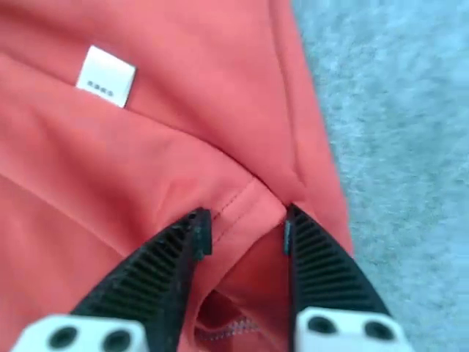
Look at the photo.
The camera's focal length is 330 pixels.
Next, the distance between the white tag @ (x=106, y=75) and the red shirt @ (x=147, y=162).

35 mm

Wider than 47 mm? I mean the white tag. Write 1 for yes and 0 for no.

0

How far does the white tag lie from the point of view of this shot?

124 mm

